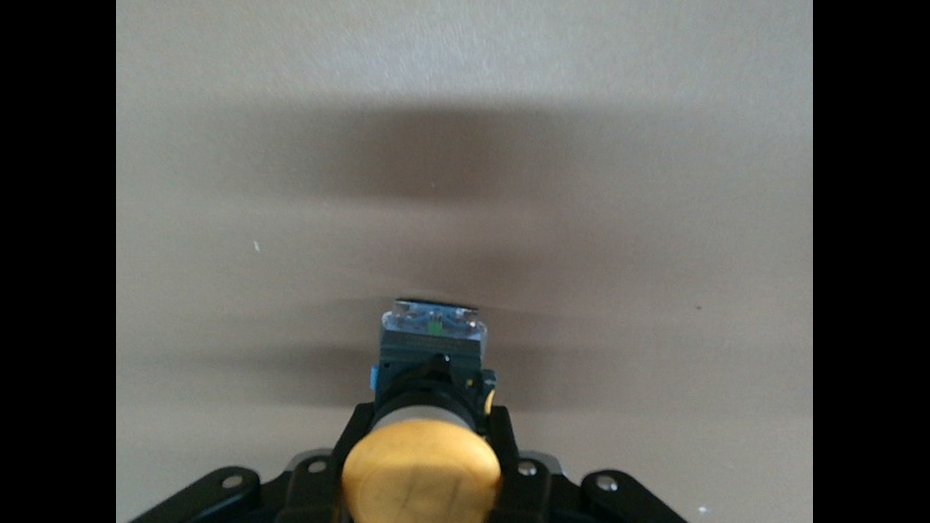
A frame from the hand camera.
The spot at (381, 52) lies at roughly 147 mm from the camera.
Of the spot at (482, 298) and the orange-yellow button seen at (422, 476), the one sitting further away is the spot at (482, 298).
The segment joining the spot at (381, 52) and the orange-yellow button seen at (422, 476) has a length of 127 mm.
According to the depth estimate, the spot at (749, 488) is 205 mm from the camera.
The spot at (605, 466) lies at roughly 201 mm from the camera.
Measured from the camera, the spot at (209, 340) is 181 mm away.
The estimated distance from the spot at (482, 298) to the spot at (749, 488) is 156 mm.
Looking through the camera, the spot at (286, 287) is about 174 mm away.
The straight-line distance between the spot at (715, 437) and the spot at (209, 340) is 218 mm.
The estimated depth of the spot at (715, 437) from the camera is 196 mm.
